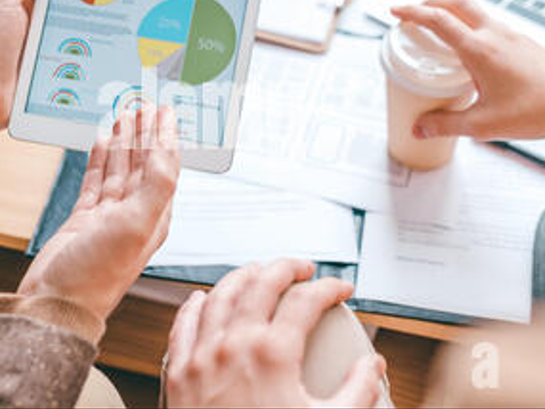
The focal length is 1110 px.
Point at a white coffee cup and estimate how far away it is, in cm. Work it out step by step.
Location: (421, 92)
Opposite edges: (417, 25), (423, 169)
Size in pixels = sqrt((423 - 417)^2 + (169 - 25)^2) = 144 px
True size ≈ 11.5 cm
Depth = focal length * true size / size in pixels = 1110 * 11.5 / 144 = 88.6 cm
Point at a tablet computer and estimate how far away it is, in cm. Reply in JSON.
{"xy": [148, 2], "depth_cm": 92.9}
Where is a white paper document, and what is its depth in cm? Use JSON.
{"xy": [467, 247], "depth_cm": 92.9}
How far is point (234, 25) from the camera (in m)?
0.924
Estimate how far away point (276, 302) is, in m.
0.812
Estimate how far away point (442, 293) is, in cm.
91.0
